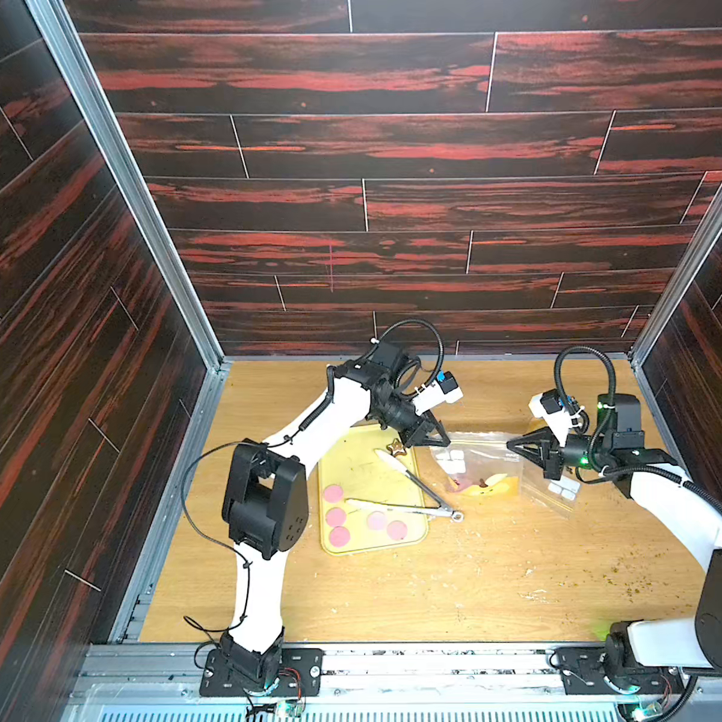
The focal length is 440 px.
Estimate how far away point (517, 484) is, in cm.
90.4
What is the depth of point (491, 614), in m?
0.82
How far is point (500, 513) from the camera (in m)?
0.93
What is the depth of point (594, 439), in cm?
70.1
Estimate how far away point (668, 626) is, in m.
0.57
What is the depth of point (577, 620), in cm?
80.7
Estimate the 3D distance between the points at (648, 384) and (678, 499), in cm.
77.3
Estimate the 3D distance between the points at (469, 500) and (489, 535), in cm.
8.1
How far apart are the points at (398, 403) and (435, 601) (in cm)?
38.3
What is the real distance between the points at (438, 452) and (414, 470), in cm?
15.6
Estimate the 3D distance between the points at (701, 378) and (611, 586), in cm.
50.5
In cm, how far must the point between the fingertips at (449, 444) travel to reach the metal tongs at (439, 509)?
15.5
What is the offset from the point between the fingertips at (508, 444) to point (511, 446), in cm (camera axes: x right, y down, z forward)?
0.3, 0.3, -0.5
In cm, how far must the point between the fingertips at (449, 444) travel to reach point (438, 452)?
2.7
